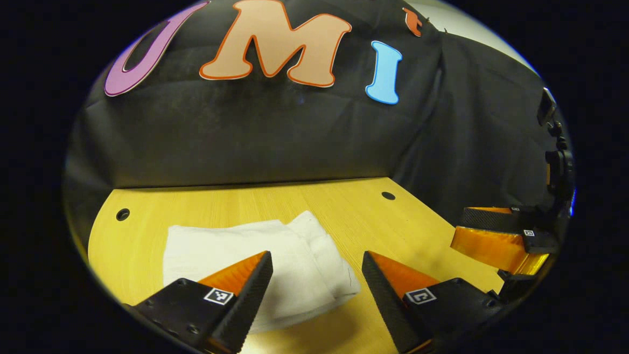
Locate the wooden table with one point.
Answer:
[351, 207]

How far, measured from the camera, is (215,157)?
337mm

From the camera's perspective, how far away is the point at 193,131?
11.02 inches

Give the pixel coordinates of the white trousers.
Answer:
[254, 250]

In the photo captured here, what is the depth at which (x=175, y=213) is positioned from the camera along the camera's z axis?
0.945 ft

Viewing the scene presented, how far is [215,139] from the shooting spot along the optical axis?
0.31 meters

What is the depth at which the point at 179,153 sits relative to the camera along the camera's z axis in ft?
0.95

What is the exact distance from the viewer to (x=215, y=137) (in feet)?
1.01

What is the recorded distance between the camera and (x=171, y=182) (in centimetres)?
31.5
